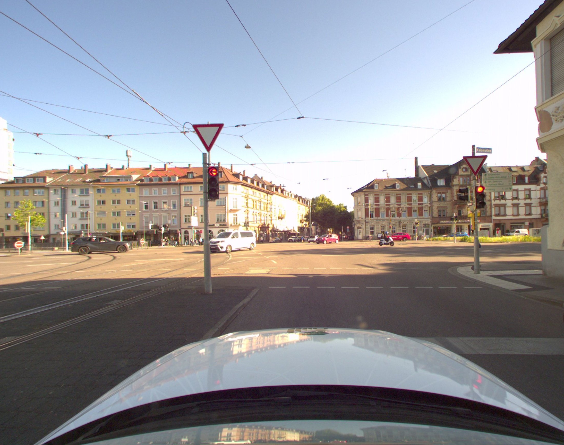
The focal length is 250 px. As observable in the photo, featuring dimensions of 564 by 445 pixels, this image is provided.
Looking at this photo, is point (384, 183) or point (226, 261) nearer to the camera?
point (226, 261)

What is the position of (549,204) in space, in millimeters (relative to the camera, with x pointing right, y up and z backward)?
(8043, 542, -6792)

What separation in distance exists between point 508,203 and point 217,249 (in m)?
64.8

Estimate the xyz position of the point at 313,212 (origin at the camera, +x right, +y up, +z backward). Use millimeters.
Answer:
(8886, 2757, -67903)

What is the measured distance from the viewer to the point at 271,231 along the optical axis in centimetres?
7681

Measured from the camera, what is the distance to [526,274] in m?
7.33

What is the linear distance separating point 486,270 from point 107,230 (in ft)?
237

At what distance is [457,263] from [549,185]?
524 cm

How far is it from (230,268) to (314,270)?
11.9 ft

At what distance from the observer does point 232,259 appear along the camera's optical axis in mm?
14961

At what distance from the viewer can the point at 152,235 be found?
201 ft

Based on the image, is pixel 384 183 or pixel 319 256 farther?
pixel 384 183

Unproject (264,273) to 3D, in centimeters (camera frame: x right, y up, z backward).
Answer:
(-60, -186, -914)

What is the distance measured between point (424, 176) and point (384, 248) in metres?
46.8

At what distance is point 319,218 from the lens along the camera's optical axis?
67.0 m

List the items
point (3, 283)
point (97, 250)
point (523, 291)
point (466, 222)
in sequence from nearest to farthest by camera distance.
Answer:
point (523, 291) → point (3, 283) → point (97, 250) → point (466, 222)

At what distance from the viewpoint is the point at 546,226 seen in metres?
6.91

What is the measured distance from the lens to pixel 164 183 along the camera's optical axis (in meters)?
61.3

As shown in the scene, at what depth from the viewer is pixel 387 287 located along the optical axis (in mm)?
6678

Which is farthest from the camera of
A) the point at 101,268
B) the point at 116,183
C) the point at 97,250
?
the point at 116,183

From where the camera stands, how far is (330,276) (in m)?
8.35

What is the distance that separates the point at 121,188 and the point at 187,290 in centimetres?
6642

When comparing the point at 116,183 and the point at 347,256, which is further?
the point at 116,183
